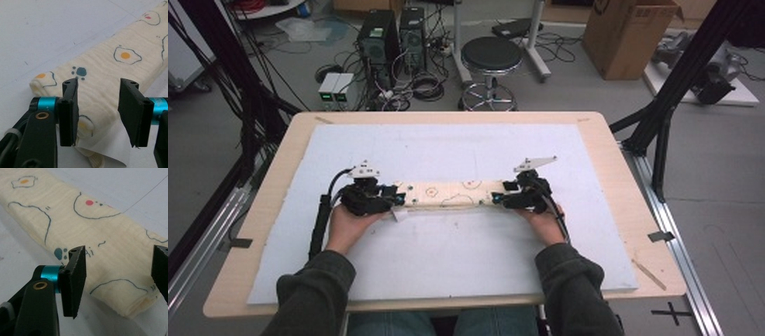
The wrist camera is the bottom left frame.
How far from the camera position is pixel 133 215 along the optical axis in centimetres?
15.6

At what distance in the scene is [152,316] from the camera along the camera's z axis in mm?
103

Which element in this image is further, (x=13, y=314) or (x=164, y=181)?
(x=164, y=181)

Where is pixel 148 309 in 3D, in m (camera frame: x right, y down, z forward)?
(0.047, 0.042, 0.106)

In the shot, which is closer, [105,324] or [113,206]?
[105,324]

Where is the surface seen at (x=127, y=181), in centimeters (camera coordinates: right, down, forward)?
(5.5, -9.0, 18.7)

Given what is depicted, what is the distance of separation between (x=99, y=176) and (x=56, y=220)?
10.8 cm

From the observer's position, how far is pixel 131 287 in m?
0.09

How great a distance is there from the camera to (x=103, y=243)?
4.82 inches

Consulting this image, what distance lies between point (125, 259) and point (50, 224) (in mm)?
74

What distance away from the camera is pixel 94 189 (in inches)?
7.59

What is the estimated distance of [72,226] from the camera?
137 mm

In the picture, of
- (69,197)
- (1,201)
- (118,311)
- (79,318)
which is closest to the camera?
(118,311)

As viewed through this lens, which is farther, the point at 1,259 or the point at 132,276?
the point at 1,259

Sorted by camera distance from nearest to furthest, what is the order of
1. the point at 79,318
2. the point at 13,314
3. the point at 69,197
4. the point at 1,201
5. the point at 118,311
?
the point at 13,314, the point at 118,311, the point at 79,318, the point at 69,197, the point at 1,201

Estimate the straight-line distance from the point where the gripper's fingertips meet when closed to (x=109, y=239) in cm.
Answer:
2.2

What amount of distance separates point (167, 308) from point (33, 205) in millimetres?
154

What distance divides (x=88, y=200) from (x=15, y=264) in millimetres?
96

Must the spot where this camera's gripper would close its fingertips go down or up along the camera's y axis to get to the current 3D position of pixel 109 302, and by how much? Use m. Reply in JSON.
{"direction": "down", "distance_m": 0.025}

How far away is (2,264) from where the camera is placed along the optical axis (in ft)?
0.53

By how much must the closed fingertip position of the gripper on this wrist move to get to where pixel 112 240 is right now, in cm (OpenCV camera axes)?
(0.0, -1.6, 1.3)

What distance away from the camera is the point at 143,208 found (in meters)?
0.16

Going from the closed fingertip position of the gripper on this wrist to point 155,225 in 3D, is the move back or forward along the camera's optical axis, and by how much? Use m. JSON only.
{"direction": "forward", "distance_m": 0.032}

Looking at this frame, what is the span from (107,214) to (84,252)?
0.06 metres

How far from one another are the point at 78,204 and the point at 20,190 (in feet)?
0.25

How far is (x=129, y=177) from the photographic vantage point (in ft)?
0.63

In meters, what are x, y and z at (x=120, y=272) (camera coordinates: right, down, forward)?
(0.025, 0.014, 0.101)
